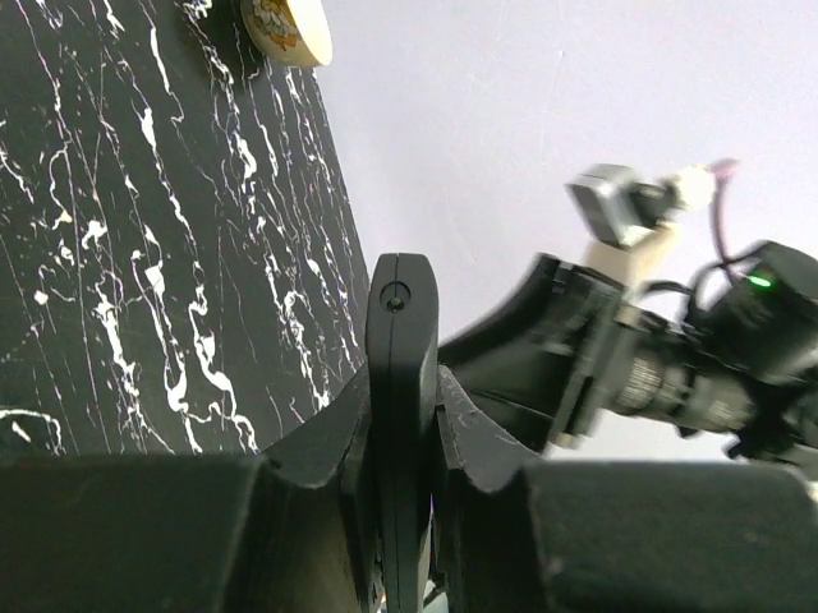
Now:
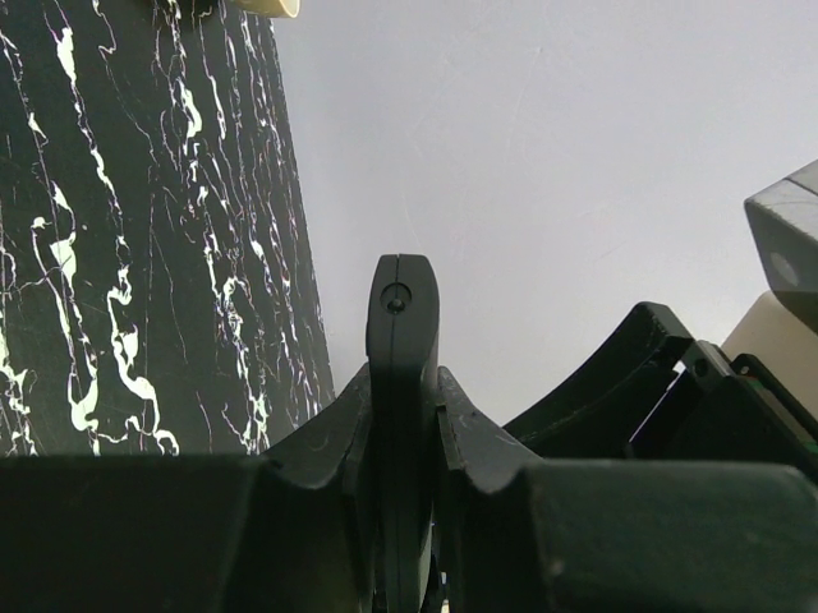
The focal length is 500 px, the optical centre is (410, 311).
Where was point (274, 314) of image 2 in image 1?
[333, 323]
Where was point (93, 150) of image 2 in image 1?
[171, 196]
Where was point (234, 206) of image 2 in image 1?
[289, 231]
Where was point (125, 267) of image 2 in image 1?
[201, 285]
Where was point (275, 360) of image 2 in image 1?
[337, 363]
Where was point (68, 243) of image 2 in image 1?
[157, 268]
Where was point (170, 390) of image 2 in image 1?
[244, 383]
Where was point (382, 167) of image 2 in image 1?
[425, 183]
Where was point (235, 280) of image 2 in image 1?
[295, 293]
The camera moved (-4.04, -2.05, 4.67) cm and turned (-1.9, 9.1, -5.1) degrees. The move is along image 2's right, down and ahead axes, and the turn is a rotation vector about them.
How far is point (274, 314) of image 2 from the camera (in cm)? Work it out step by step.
In image 1: (333, 323)
Lens distortion: small
Without the rotation = (333, 323) rotated by (1.9, -9.1, 5.1) degrees = (249, 296)
Disparity in x = 249 - 274 = -25 px
Pixels from centre = 249 - 410 = -161 px
Depth = (focal length × move right - pixels from centre × move ahead) / disparity = (500 × (-4.04) - (-161) × 4.67) / (-25) = (-2020 - (-751.87)) / (-25) = -1268.13 / (-25) = 50.7 cm
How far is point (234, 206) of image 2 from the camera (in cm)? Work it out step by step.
In image 1: (289, 231)
Lens distortion: small
Without the rotation = (289, 231) rotated by (1.9, -9.1, 5.1) degrees = (209, 194)
Disparity in x = 209 - 234 = -25 px
Pixels from centre = 209 - 410 = -201 px
Depth = (focal length × move right - pixels from centre × move ahead) / disparity = (500 × (-4.04) - (-201) × 4.67) / (-25) = (-2020 - (-938.67)) / (-25) = -1081.33 / (-25) = 43.3 cm
